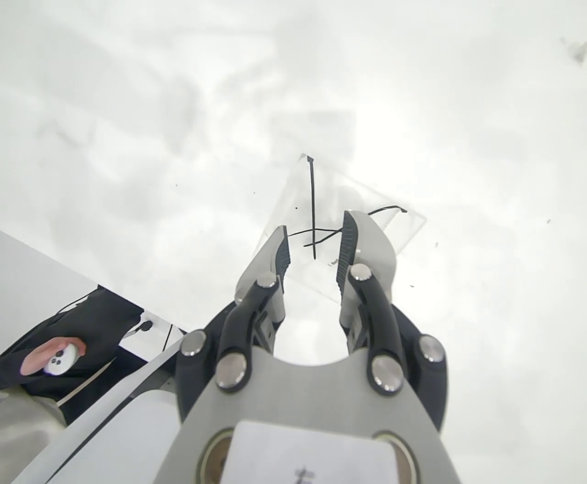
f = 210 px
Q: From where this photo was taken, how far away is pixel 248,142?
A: approx. 16.6 cm
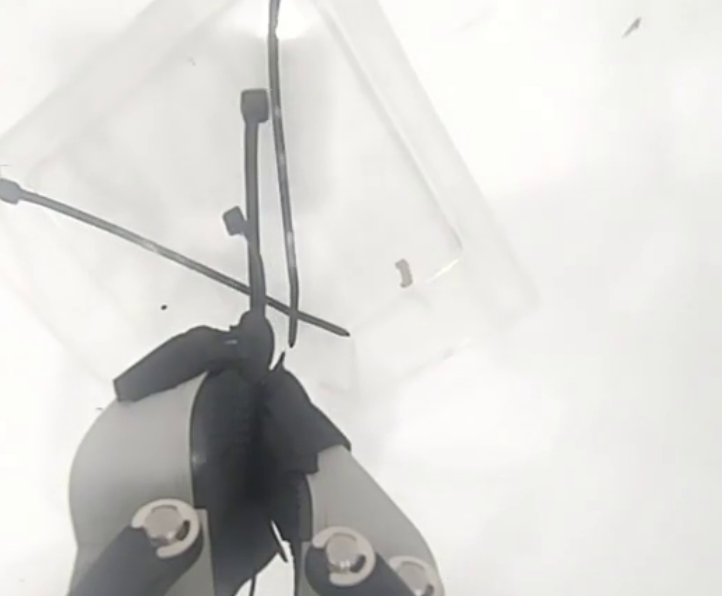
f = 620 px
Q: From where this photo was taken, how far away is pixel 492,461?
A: approx. 20.5 cm
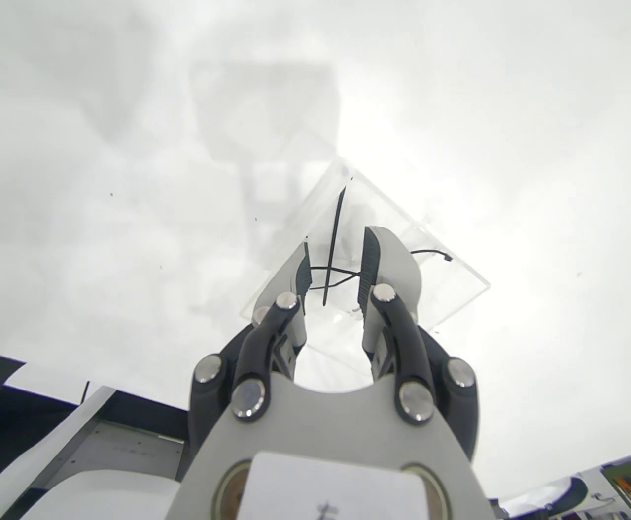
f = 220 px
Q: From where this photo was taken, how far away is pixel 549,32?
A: approx. 10.0 cm
